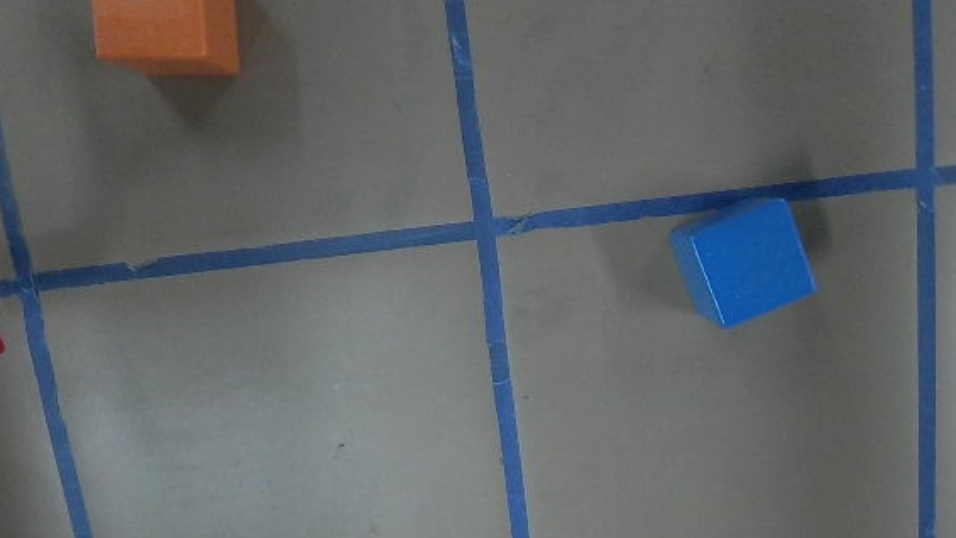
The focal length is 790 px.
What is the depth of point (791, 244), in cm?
37.5
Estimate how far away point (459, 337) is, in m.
0.430
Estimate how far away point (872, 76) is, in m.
0.409
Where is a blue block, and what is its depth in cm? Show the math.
Position in the image: (741, 256)
Edge pixels: (724, 211), (764, 312)
Size in the image = sqrt((764 - 724)**2 + (312 - 211)**2) = 109 px
Physical size ~ 5.2 cm
Distance = focal length * physical size / size in the image = 790 * 5.2 / 109 = 37.7 cm
